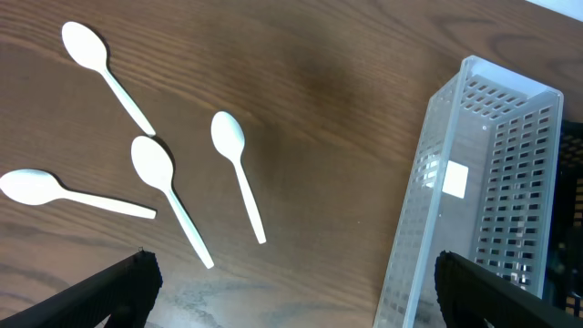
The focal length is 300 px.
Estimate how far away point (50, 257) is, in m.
0.311
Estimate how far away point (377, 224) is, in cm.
37.1
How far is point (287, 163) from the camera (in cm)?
37.0
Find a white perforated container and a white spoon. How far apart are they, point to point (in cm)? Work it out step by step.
White perforated container: pixel (478, 201), depth ≈ 39.5 cm
White spoon: pixel (150, 158), depth ≈ 34.2 cm
Gap across the image ≈ 41.9 cm
Depth gap = 39.5 - 34.2 = 5.3 cm
Straight-line distance = √(gap across the image² + depth gap²) = √(41.9² + 5.3²) = 42.2 cm
